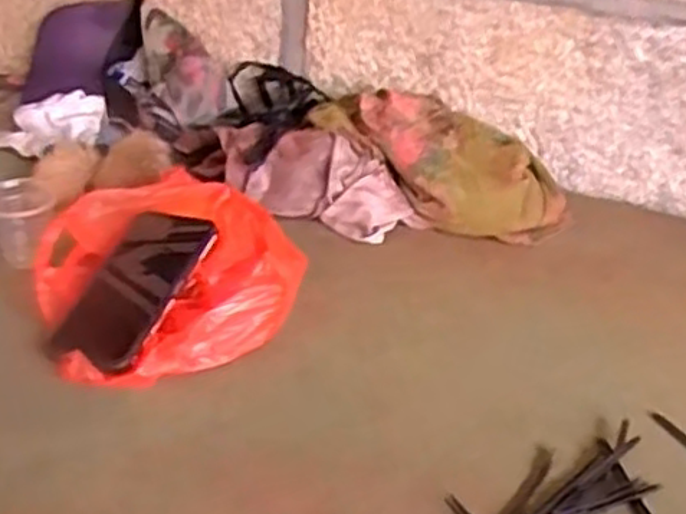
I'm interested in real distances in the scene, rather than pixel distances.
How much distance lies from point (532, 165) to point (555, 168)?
0.110 meters

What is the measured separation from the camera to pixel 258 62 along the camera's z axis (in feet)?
3.486

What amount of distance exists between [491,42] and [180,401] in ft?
1.799

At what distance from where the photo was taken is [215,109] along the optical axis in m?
1.044

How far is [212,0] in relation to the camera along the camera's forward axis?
104.4 cm

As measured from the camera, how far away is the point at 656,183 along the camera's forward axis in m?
0.976

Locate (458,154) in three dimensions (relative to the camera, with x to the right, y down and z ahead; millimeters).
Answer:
(116, -104, 884)

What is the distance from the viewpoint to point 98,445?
62.2 centimetres

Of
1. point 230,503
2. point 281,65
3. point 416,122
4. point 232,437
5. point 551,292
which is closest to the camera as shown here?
point 230,503

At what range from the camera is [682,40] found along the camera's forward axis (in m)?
0.903

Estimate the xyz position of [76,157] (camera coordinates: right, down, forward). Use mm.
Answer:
(-272, -102, 899)

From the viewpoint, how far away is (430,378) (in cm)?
69.2

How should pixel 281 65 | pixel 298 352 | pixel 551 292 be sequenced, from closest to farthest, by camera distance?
1. pixel 298 352
2. pixel 551 292
3. pixel 281 65

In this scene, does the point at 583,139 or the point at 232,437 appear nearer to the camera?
the point at 232,437

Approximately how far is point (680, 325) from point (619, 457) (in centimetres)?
21.2

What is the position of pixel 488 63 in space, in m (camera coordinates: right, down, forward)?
(0.163, -0.216, 0.982)

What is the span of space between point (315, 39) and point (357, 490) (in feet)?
1.976

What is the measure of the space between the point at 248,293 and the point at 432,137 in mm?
324

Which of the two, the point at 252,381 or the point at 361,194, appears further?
the point at 361,194

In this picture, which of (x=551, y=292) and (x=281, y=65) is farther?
(x=281, y=65)

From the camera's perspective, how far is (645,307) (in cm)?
80.4

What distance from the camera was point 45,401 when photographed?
649 millimetres

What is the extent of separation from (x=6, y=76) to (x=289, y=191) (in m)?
0.512
